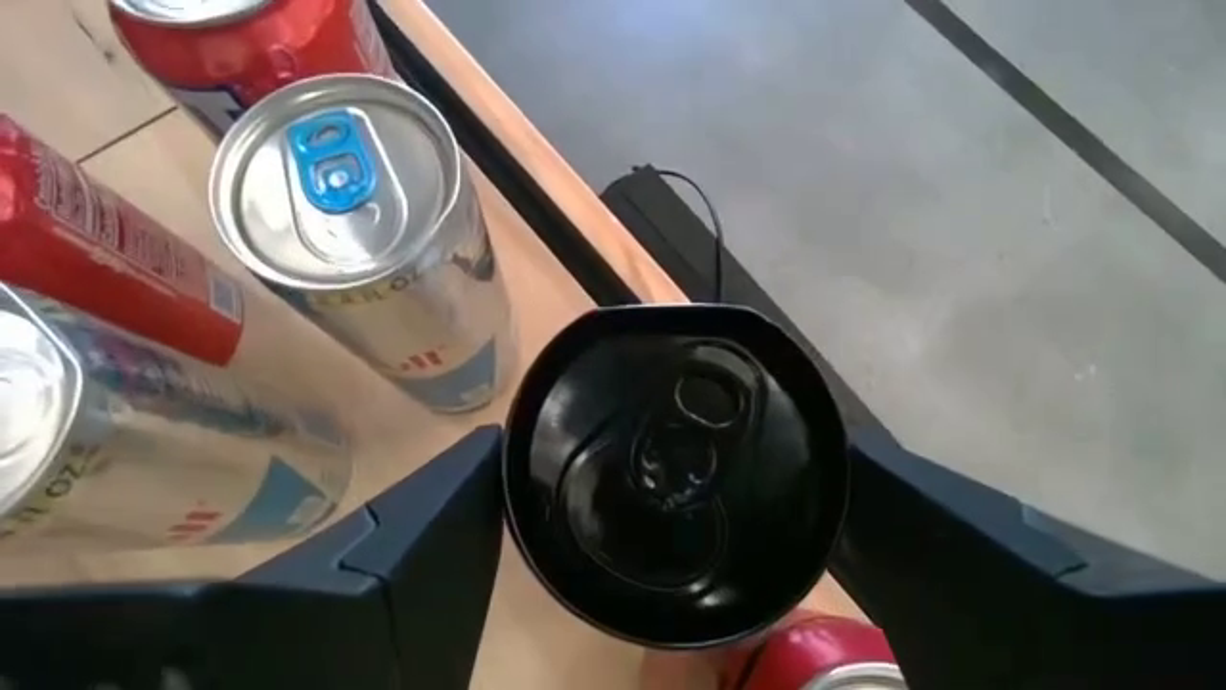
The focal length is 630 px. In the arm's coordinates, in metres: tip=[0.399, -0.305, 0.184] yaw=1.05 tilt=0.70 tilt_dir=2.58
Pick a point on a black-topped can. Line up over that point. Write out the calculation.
Black-topped can: at (675, 472)
Spot straight below the gripper: (686, 456)
Offset right in the picture: about -0.004 m
Offset up in the picture: about -0.005 m
Picture right, in the arm's axes = (cos(yaw), sin(yaw)) = (cos(1.05), sin(1.05)) = (0.498, 0.867)
Picture up, in the arm's axes = (-sin(yaw), cos(yaw)) = (-0.867, 0.498)
Move = offset right * picture right + offset up * picture up = -0.004 * (0.498, 0.867) + (-0.005) * (-0.867, 0.498) = (0.002, -0.006) m
New position = tip + move = (0.399, -0.305) + (0.002, -0.006) = (0.401, -0.311) m
Length of the move = sqrt(0.002^2 + (-0.006)^2) = 0.006 m
Lined up before the move (within 0.02 m)? 0.006 < 0.02, so yes
